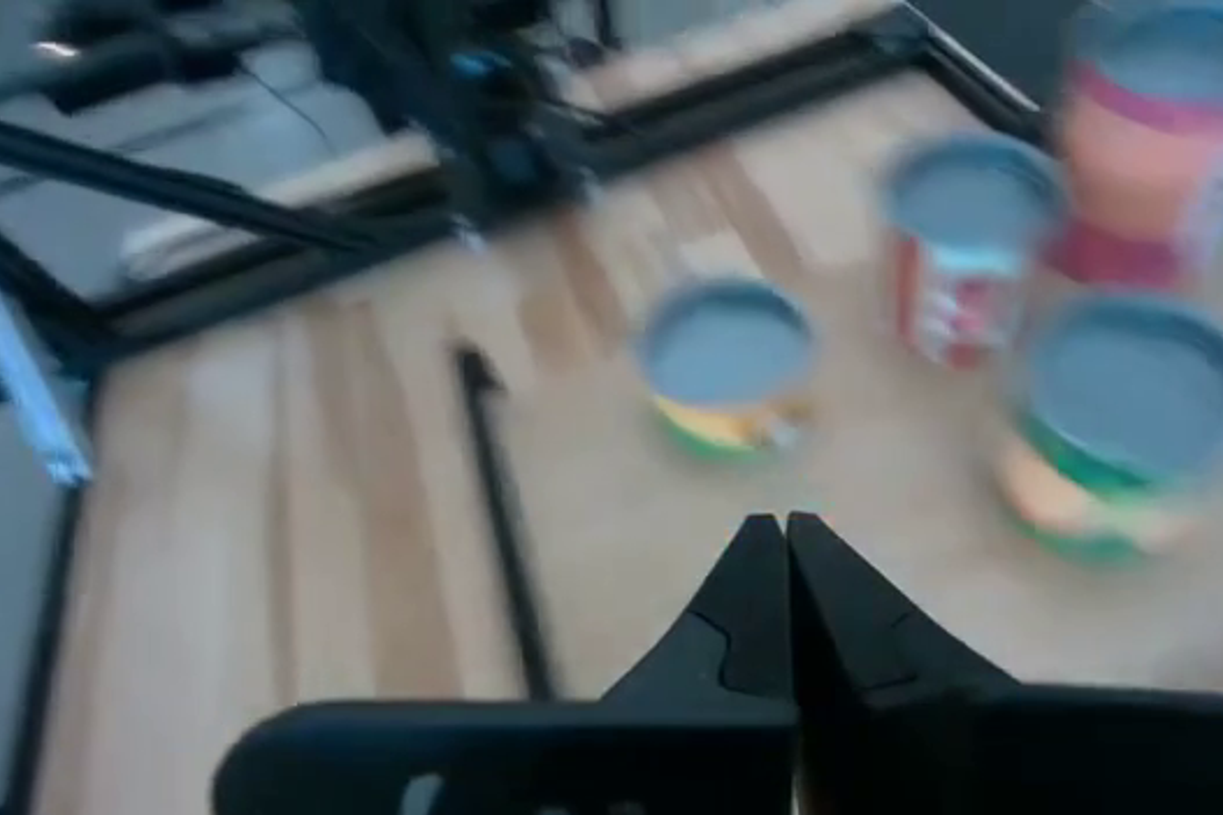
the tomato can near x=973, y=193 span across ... 5.0 centimeters
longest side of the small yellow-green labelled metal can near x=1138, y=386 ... 8.4 centimeters
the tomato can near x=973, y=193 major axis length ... 8.8 centimeters
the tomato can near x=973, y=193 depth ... 27.7 centimeters
